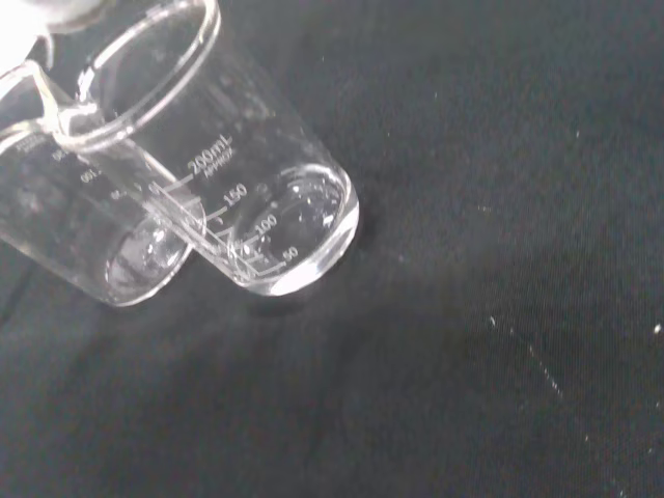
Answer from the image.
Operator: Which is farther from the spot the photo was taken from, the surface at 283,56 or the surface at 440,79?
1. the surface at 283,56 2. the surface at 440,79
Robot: 1
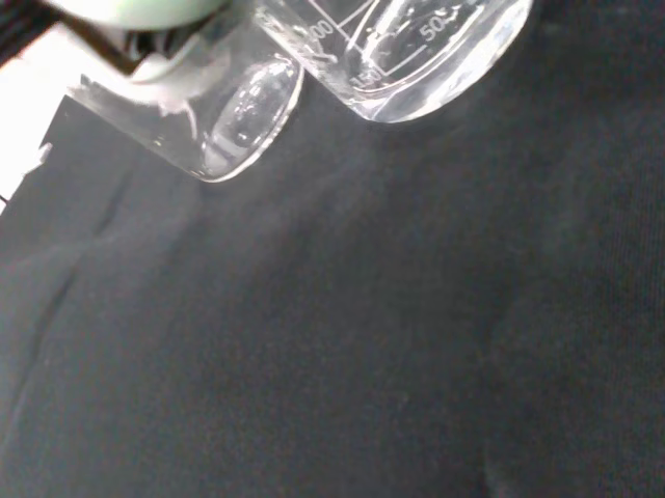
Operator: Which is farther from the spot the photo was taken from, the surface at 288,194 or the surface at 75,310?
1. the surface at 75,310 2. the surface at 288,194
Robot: 1
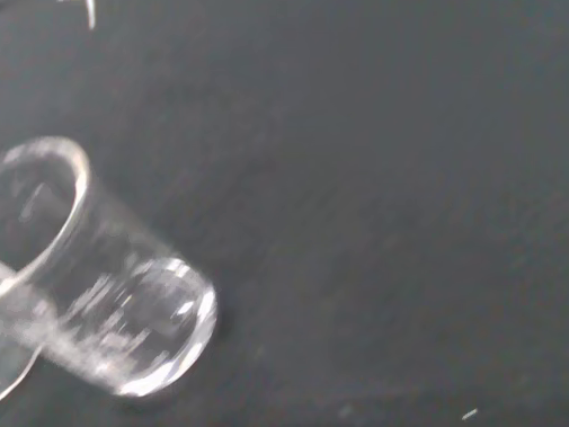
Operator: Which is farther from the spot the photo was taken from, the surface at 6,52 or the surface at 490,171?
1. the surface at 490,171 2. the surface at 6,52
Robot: 2
